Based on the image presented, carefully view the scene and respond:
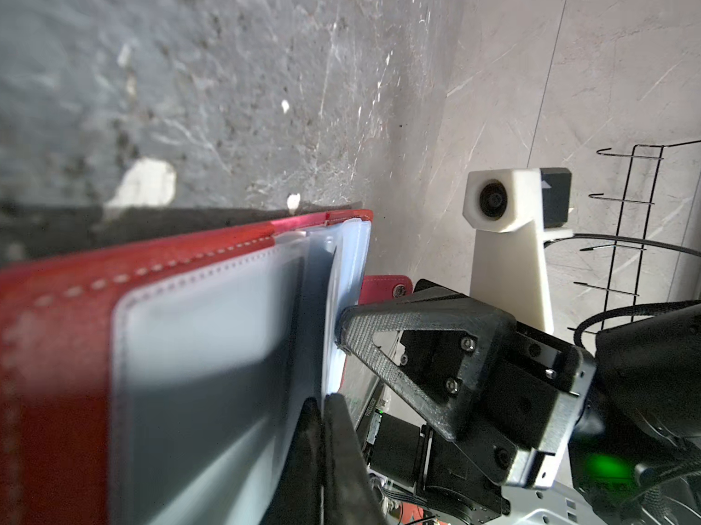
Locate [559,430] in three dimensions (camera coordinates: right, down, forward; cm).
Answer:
(9.1, 6.9, 15.0)

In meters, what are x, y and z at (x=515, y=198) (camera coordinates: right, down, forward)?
(0.083, -0.031, 0.164)

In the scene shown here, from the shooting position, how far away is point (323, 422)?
82 mm

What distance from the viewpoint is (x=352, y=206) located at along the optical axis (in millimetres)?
157

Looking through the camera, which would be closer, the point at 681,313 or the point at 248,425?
the point at 248,425

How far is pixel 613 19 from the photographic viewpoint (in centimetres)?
58.6

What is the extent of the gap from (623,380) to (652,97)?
2.110ft

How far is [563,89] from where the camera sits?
0.615 m

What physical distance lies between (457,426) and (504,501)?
24.3cm

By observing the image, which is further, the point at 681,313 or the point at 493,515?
the point at 493,515

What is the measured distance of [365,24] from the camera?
0.121 m

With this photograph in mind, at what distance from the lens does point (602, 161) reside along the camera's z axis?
0.604 metres

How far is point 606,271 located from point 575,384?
578mm

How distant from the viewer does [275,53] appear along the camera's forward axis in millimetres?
70

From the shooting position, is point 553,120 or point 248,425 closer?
point 248,425

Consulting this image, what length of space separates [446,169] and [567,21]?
1.078 ft

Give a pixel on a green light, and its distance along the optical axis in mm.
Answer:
(601,465), 222 mm

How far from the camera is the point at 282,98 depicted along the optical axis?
0.077 meters
